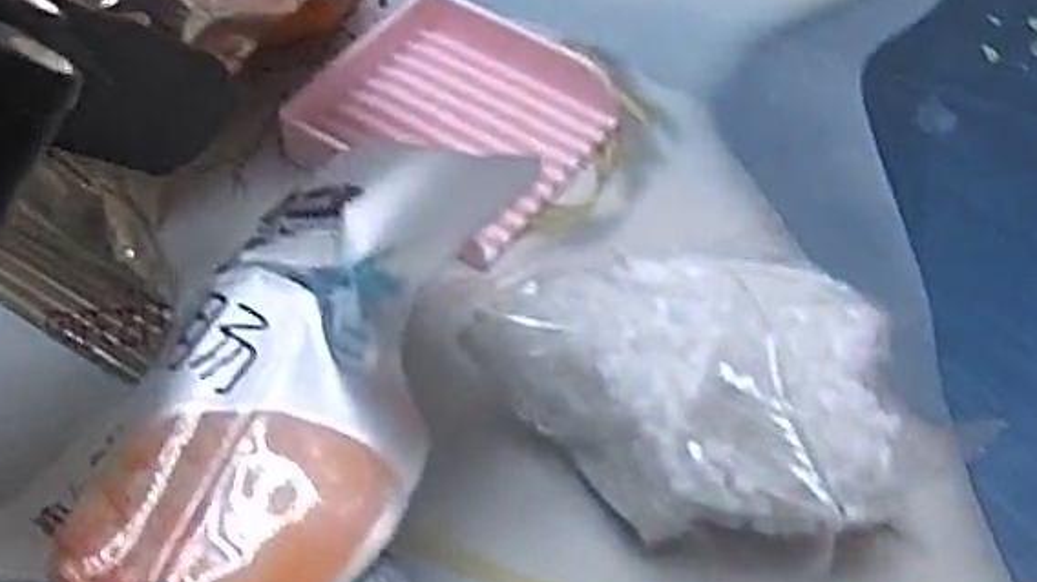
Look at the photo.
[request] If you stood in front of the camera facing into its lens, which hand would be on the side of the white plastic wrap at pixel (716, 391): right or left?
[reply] Left.
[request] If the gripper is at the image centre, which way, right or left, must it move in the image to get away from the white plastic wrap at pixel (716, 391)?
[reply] Left.
